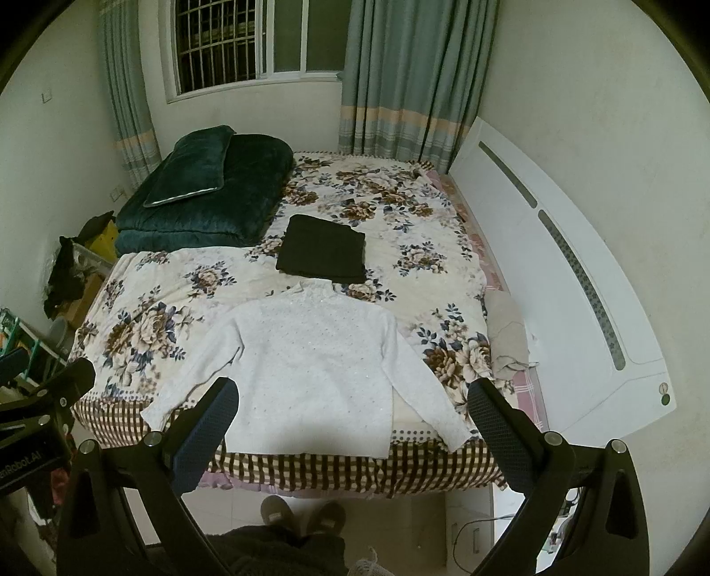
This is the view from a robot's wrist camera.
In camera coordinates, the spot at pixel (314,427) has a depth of 0.64 meters.
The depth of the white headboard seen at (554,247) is 0.76 meters.
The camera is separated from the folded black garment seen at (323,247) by 0.94 meters.
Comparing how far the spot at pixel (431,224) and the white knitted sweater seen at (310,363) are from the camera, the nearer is the white knitted sweater seen at (310,363).
